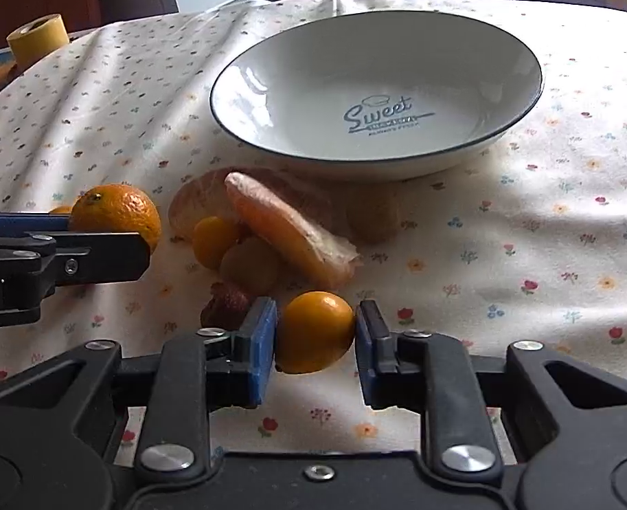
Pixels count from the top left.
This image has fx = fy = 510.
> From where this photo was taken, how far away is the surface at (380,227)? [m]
Approx. 0.237 metres.
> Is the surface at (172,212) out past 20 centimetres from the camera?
Yes.
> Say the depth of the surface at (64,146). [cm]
Approx. 35.2 centimetres.
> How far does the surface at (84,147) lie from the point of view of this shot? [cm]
Approx. 35.7 centimetres.
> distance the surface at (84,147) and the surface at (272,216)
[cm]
Approx. 22.5 centimetres.
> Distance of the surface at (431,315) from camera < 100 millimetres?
No.
